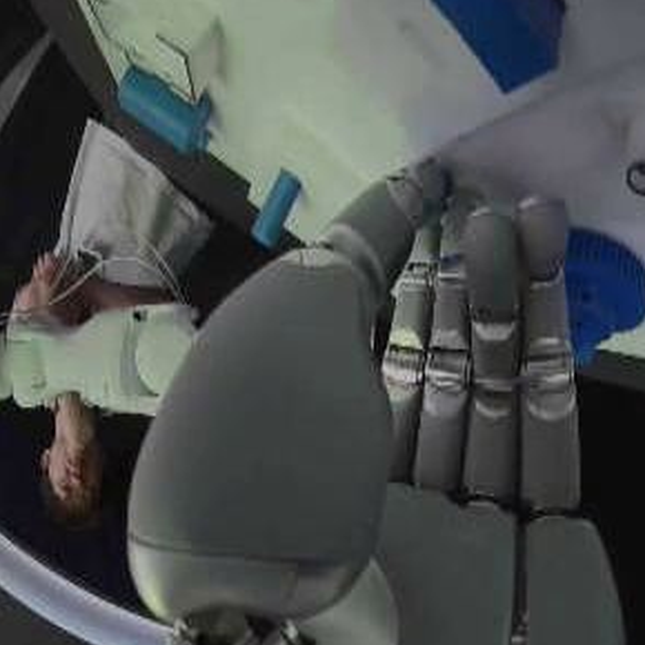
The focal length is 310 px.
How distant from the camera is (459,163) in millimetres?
96

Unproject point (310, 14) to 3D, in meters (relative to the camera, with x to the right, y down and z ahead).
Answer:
(-0.006, -0.075, 0.074)

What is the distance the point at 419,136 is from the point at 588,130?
0.057 metres

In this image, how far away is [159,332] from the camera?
1.009ft

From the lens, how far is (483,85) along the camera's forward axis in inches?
2.39

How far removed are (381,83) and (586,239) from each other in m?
0.085

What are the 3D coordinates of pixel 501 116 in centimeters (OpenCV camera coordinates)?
(4.9, -4.6, 6.7)

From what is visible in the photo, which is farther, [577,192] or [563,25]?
[577,192]

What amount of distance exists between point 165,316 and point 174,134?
7.80 inches

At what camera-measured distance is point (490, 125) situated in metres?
0.073

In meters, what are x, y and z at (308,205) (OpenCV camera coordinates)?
(-0.011, -0.064, 0.202)

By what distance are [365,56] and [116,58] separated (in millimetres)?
222

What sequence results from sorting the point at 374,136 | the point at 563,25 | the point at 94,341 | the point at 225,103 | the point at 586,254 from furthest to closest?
the point at 94,341 > the point at 225,103 > the point at 374,136 > the point at 586,254 > the point at 563,25

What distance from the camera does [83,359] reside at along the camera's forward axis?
322 mm

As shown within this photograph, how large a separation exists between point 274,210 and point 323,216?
0.046 metres

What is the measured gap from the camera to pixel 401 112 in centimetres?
8.9

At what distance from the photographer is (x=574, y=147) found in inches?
2.29

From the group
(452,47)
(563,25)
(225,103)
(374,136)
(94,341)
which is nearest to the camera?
(563,25)

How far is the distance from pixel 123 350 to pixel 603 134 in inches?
16.81

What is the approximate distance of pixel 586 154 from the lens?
5.7cm

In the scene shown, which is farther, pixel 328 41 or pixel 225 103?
pixel 225 103

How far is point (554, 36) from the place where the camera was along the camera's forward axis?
33 millimetres

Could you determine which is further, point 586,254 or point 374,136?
point 374,136
